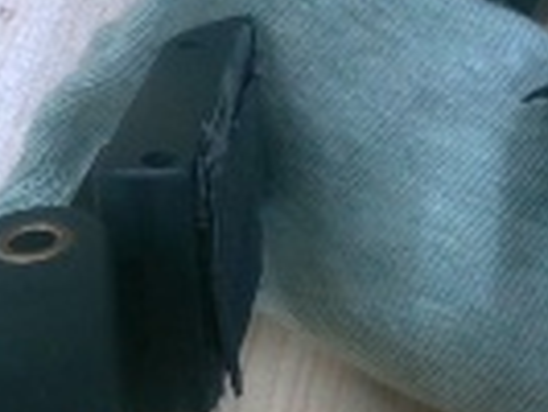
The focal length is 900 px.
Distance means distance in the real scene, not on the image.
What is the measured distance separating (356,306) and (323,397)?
21mm

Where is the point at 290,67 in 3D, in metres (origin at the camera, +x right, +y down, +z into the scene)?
(0.002, -0.015, 0.095)

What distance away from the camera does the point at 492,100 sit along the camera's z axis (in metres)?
0.094

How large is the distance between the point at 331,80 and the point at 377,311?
0.028 meters

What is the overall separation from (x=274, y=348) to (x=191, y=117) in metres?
0.050

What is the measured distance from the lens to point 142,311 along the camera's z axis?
3.08 inches

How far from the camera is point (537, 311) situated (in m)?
0.098

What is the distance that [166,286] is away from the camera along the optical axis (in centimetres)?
7.7

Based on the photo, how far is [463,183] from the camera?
99mm

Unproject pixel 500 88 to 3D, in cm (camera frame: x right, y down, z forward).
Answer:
(2.4, -1.2, 9.3)

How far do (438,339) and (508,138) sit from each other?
2.5 cm

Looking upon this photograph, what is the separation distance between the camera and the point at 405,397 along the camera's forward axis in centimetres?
11.9

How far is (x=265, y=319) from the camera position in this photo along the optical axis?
0.123 meters

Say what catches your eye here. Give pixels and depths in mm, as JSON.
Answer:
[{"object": "small grey-green cloth", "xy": [414, 170], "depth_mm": 102}]

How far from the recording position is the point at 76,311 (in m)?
0.067
